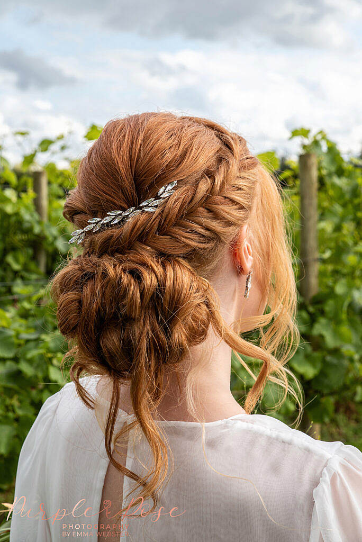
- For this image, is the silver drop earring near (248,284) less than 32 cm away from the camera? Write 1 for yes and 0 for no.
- 0
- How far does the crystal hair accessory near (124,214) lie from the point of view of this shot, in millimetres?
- 657 mm
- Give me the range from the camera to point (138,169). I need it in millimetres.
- 653 mm
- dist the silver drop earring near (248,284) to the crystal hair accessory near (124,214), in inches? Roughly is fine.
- 6 in
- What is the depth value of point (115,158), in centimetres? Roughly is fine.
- 66 cm
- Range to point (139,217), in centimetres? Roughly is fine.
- 65 cm
